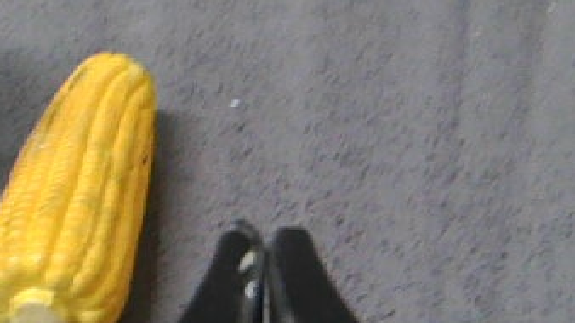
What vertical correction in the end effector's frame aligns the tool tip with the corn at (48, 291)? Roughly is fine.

8 cm down.

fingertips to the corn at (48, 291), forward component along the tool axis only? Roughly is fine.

12 cm.

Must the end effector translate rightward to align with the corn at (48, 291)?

No.

